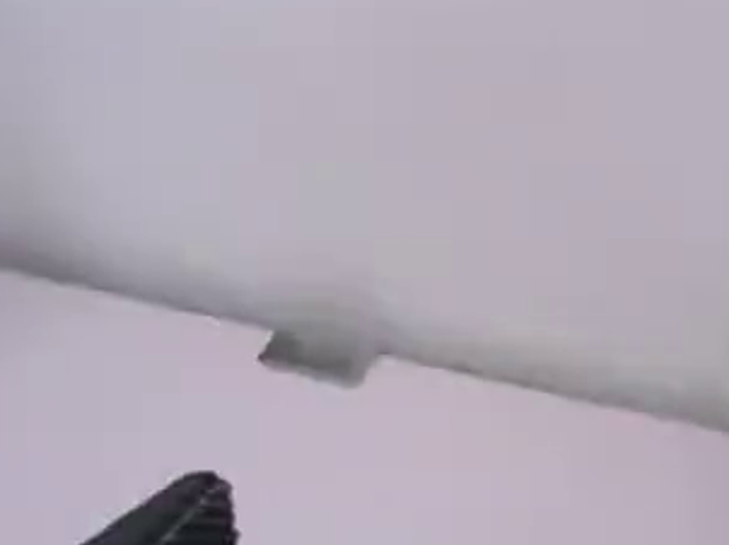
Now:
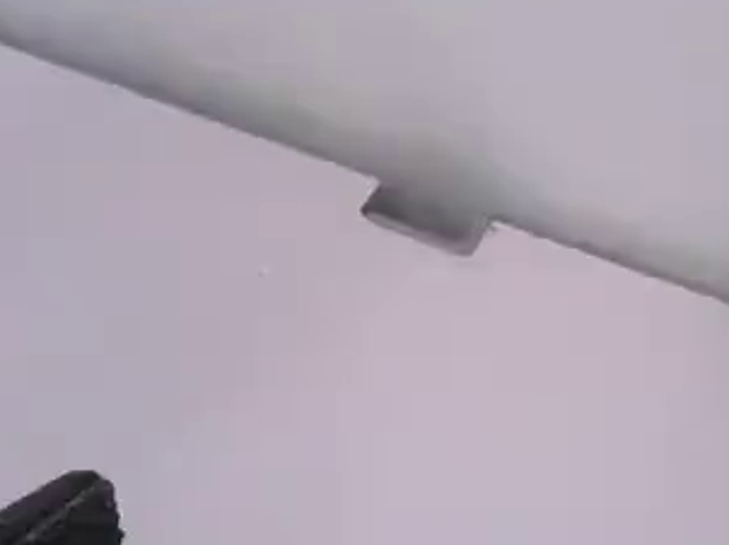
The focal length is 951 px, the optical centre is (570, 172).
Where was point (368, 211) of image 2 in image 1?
[264, 357]
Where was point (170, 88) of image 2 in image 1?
[77, 273]
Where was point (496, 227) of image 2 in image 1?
[381, 360]
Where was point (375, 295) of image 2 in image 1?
[276, 426]
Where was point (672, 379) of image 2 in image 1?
[542, 467]
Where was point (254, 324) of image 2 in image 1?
[168, 462]
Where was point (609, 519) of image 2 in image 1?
out of view
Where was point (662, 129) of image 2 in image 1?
[512, 255]
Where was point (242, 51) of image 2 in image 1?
[145, 232]
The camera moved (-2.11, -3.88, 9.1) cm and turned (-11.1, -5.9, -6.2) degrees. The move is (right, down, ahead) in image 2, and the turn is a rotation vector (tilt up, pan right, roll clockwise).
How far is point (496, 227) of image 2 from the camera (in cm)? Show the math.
Same point in image 1: (381, 360)
Lens distortion: small
With the camera's turn undone = (381, 360) rotated by (11.1, 5.9, 6.2) degrees = (475, 157)
Disparity in y = 157 - 227 = -70 px
Pixels from centre = 157 - 172 = -15 px
Depth = (focal length * move down - pixels from centre * move ahead) / disparity = (951 * (-3.88) - (-15) * 9.1) / (-70) = (-3689.88 - (-136.5)) / (-70) = -3553.38 / (-70) = 50.8 cm
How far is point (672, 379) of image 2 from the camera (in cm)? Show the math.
Same point in image 1: (542, 467)
Lens distortion: small
With the camera's turn undone = (542, 467) rotated by (11.1, 5.9, 6.2) degrees = (619, 275)
Disparity in y = 275 - 379 = -104 px
Pixels from centre = 275 - 172 = 103 px
Depth = (focal length * move down - pixels from centre * move ahead) / disparity = (951 * (-3.88) - 103 * 9.1) / (-104) = (-3689.88 - 937.3) / (-104) = -4627.18 / (-104) = 44.5 cm
